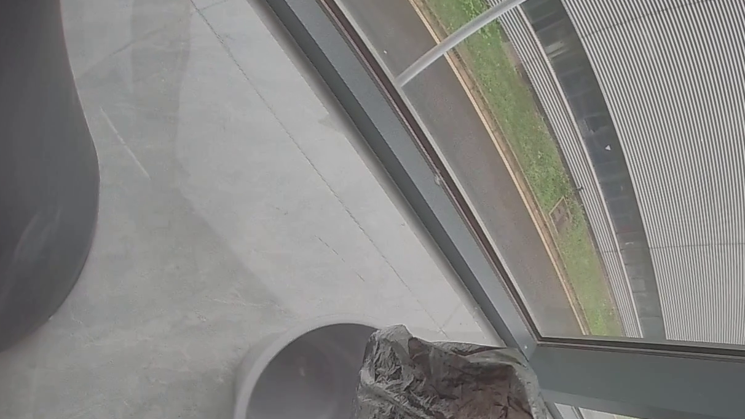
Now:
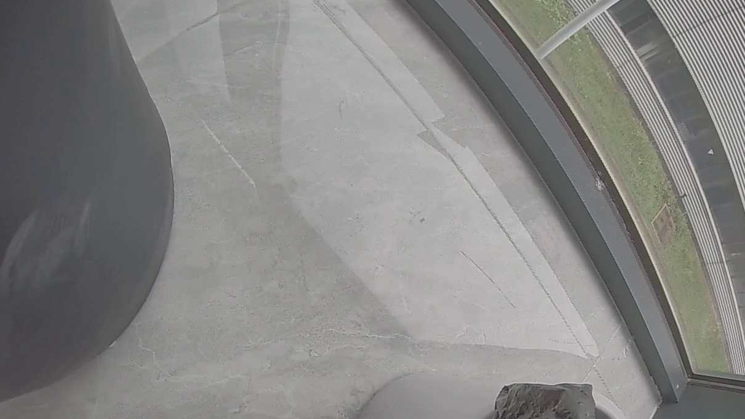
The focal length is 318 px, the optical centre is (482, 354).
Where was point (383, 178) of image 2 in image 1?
[256, 181]
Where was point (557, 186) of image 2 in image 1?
[402, 182]
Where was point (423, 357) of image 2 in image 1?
[289, 320]
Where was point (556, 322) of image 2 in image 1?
[403, 292]
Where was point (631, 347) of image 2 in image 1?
[479, 314]
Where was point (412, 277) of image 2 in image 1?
[278, 258]
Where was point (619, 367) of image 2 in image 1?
[467, 330]
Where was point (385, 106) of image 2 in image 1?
[260, 123]
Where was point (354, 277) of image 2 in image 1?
[233, 259]
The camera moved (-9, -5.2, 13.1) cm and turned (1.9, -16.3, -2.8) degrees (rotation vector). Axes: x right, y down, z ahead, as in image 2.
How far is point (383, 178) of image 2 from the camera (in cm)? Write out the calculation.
In image 1: (256, 181)
Lens distortion: too large to triangulate
Depth by eye ≈ 33.9 cm
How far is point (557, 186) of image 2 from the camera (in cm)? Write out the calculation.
In image 1: (402, 182)
Lens distortion: too large to triangulate
Depth by eye ≈ 44.7 cm
